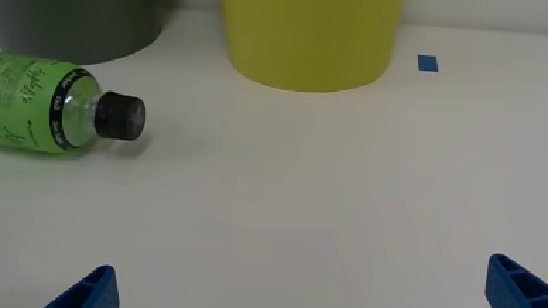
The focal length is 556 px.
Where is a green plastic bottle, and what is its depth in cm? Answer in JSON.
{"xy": [30, 105], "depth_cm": 35.0}
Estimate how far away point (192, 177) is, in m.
0.373
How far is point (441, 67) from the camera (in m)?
0.538
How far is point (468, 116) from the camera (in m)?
0.458
